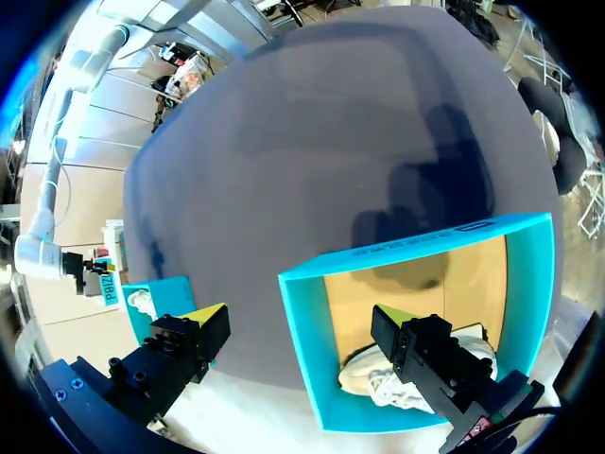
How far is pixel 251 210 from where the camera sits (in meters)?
0.41

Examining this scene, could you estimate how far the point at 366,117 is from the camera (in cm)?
31.3

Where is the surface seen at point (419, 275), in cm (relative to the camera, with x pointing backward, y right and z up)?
(-28.4, 19.6, -7.3)

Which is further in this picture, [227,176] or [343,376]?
[227,176]

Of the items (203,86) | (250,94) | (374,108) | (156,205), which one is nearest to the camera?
(374,108)

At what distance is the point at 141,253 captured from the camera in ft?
2.22

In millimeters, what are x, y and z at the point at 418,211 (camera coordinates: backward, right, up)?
(-288, 193, 33)

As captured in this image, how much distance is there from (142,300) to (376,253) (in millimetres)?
705

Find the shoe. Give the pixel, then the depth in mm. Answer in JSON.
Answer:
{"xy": [378, 386], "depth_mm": 225}

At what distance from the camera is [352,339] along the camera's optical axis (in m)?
0.33

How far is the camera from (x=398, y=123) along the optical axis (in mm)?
291

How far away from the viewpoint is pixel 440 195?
0.27m

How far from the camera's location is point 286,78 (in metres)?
0.37

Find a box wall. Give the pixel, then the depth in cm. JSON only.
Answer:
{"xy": [306, 340], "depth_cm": 24.0}

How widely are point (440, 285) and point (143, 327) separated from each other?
0.99m

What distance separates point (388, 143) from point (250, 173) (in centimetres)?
28.7

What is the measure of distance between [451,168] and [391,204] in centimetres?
13.3

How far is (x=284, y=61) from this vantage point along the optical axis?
14.82 inches

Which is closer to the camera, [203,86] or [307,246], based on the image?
[307,246]
